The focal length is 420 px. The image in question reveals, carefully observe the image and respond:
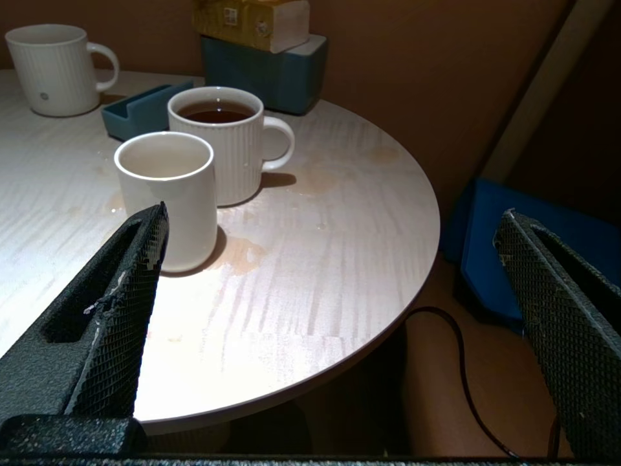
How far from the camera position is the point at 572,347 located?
0.083m

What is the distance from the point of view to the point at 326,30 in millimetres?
681

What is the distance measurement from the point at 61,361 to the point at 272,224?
0.347 metres

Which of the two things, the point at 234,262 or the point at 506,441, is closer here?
the point at 234,262

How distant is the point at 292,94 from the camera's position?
1.968ft

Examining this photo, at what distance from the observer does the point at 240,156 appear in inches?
15.59

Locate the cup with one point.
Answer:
[169, 193]

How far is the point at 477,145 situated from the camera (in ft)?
2.673

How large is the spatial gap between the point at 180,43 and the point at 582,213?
0.801 metres

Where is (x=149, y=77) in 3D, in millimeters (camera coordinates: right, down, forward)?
(-272, -262, 697)

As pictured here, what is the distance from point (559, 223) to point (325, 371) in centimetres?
66.0

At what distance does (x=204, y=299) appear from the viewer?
335mm

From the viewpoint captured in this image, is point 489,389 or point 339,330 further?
point 489,389

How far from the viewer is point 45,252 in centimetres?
37.0

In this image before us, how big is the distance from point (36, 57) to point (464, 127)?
0.692m

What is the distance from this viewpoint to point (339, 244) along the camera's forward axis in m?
0.397

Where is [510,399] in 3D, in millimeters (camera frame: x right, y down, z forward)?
(305, 254, 634)

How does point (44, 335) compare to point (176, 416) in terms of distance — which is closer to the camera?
point (44, 335)
